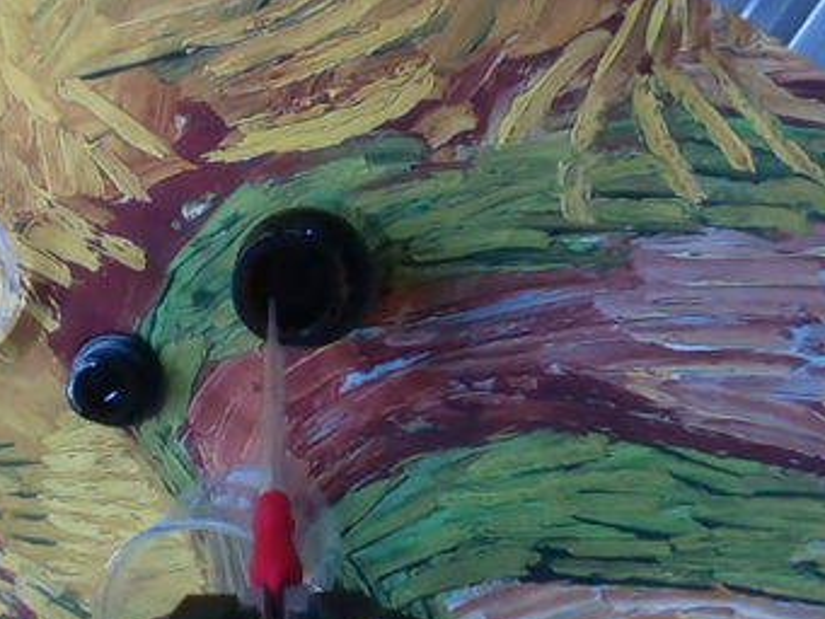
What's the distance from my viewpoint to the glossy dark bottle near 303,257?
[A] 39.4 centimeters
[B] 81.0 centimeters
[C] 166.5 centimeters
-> A
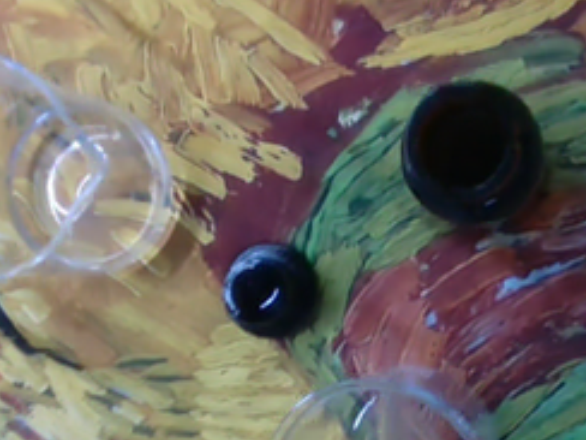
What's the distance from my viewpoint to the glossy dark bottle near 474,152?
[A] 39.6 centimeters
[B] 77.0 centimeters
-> A
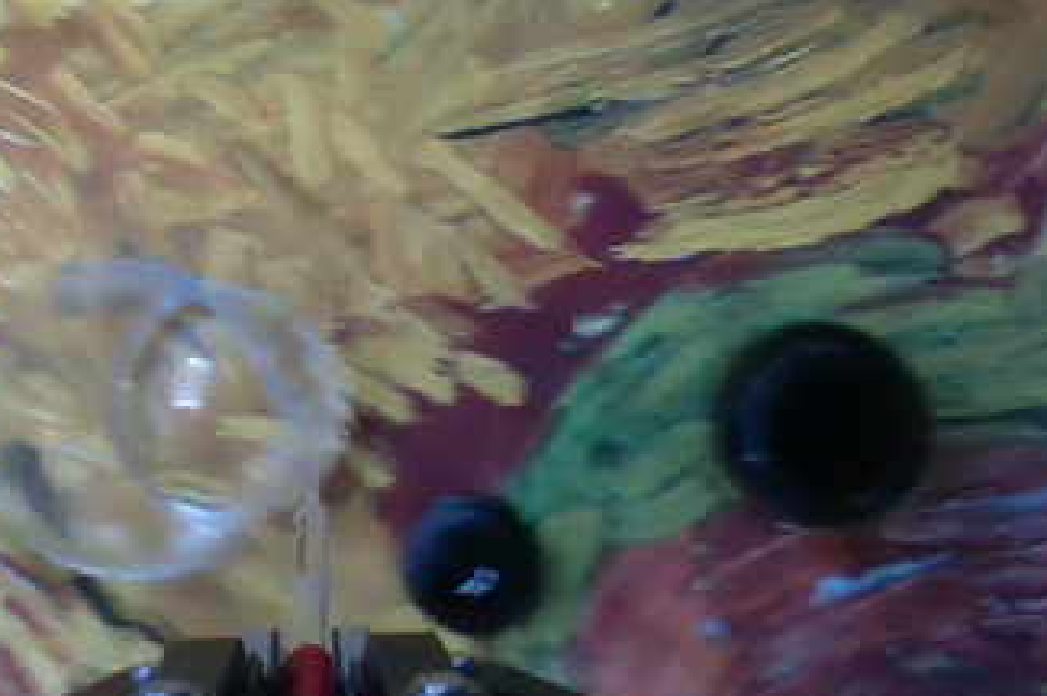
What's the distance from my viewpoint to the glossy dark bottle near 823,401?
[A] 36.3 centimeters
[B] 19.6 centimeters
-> A
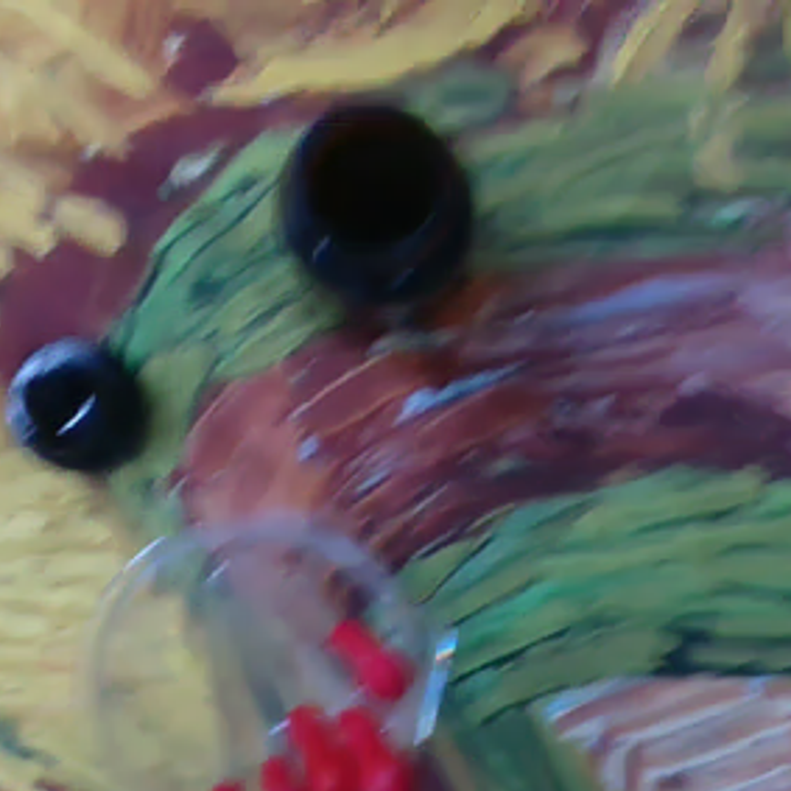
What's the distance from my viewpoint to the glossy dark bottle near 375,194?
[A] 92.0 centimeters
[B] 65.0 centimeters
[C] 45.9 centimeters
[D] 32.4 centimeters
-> D
